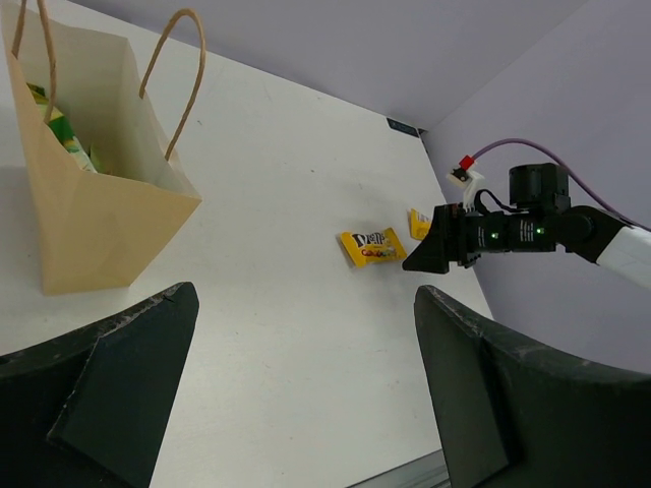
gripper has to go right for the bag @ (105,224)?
no
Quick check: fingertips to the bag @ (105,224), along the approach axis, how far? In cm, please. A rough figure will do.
13 centimeters more.
